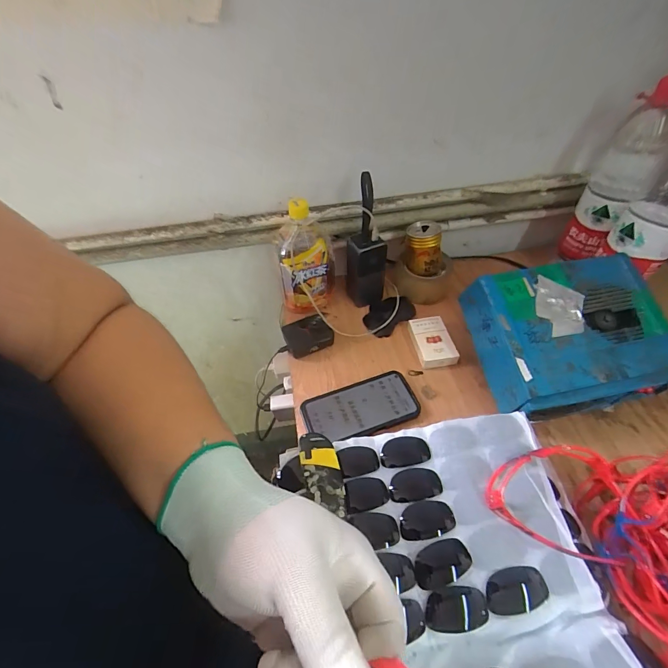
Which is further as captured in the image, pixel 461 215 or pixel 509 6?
pixel 461 215

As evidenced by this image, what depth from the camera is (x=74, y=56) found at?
0.423m

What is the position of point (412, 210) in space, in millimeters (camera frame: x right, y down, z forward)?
(143, -225, 665)

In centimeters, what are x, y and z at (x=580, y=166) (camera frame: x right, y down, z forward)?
(46.5, -31.6, 69.1)

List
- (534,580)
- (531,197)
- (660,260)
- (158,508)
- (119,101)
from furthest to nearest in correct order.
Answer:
(531,197), (660,260), (119,101), (534,580), (158,508)

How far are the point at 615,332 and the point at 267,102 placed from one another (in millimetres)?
565

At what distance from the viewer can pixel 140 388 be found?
0.841 ft

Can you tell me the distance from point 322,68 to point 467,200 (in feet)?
1.157

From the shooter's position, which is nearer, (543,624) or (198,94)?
(543,624)

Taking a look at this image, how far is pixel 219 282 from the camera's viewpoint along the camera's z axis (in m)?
0.719

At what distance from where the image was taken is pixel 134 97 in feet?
1.536

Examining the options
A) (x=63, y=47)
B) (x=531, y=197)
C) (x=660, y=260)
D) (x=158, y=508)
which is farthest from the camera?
(x=531, y=197)

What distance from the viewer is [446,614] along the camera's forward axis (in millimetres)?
344

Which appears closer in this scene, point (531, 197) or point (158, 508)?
point (158, 508)

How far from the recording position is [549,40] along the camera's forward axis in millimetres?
432

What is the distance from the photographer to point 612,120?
0.600 metres

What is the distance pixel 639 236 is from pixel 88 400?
2.350 ft

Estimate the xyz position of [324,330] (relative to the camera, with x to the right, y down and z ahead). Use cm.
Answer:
(-1.6, -0.6, 61.3)

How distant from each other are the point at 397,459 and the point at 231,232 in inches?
17.32

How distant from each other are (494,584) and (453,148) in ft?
2.091

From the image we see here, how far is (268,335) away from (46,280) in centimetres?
62.9

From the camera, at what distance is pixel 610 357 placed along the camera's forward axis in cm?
46.8

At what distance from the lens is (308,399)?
544mm
